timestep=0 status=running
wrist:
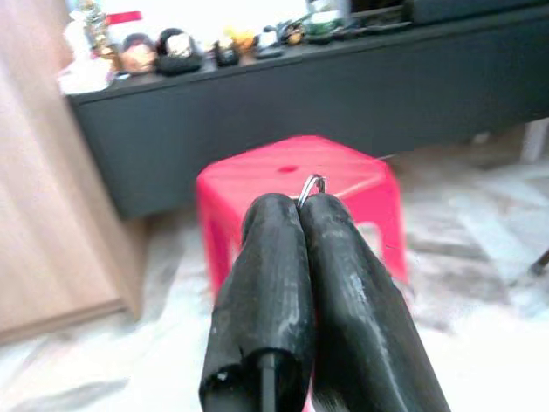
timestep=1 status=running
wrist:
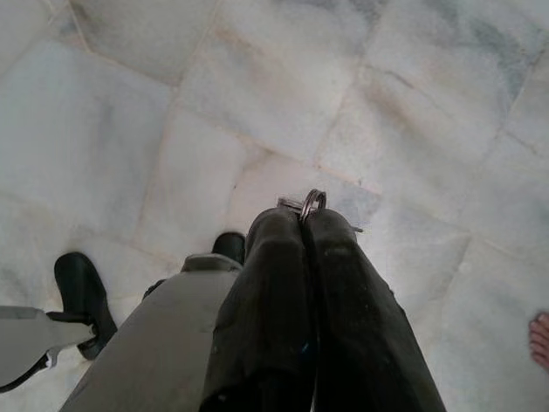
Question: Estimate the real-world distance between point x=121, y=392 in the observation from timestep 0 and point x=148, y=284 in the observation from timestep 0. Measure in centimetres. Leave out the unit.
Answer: 34.8

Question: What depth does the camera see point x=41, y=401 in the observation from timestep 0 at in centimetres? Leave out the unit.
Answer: 80.2

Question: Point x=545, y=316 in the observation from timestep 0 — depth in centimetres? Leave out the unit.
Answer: 81.5

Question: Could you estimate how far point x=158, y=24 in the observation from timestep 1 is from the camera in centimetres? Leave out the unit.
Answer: 61.4

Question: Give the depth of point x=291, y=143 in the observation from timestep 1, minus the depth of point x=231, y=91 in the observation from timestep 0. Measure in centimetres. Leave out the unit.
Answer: -27.9

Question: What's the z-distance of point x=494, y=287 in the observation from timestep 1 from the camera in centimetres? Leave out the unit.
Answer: 65.3

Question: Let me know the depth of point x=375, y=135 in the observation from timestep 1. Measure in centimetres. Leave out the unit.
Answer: 63.2

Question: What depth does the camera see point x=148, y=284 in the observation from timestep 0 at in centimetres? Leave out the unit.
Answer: 108.9

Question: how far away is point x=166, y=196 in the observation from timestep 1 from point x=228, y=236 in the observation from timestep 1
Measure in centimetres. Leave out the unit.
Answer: 13.0

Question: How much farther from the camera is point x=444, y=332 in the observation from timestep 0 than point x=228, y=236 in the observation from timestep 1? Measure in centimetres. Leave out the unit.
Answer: 19.1

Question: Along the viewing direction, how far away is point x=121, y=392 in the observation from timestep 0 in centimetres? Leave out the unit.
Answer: 79.2

